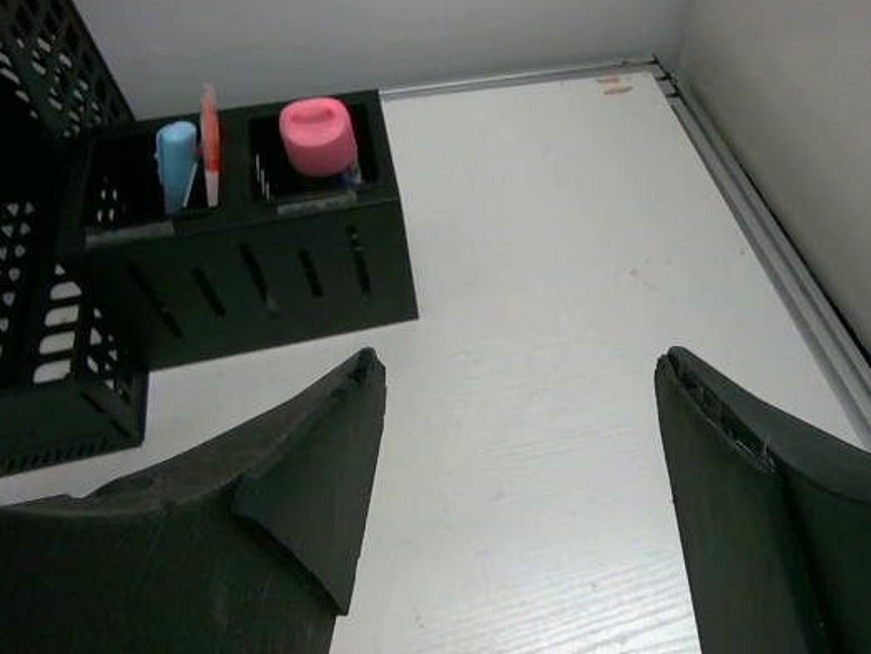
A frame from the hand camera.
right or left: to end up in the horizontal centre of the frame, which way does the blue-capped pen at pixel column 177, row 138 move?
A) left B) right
B) right
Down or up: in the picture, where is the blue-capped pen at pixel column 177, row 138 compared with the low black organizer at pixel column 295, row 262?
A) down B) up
B) up
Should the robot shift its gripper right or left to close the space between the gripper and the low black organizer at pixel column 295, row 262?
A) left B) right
A) left
